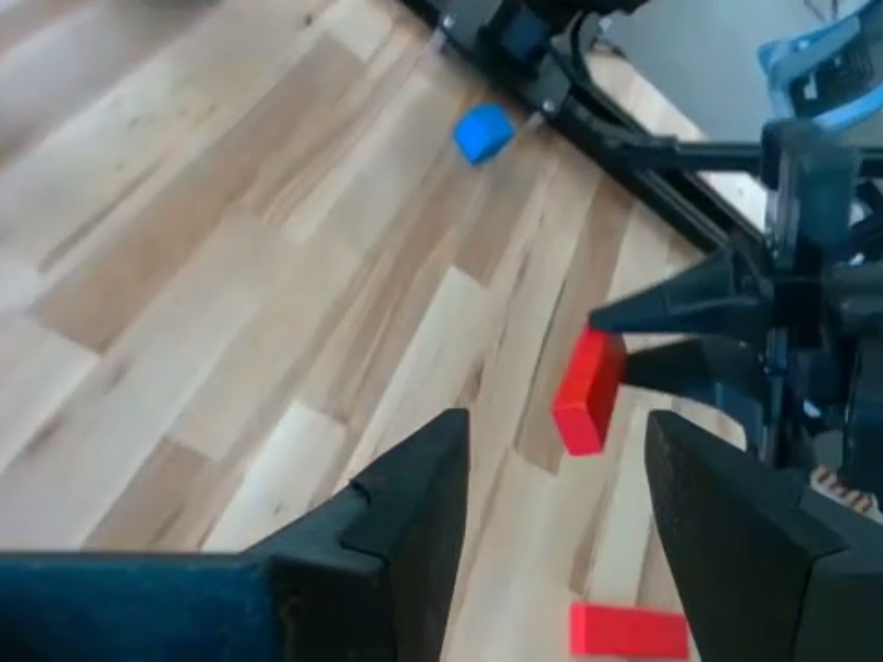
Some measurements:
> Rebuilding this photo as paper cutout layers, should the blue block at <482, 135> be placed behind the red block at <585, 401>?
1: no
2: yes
2
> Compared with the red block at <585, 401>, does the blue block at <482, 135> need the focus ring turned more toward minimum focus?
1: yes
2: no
2
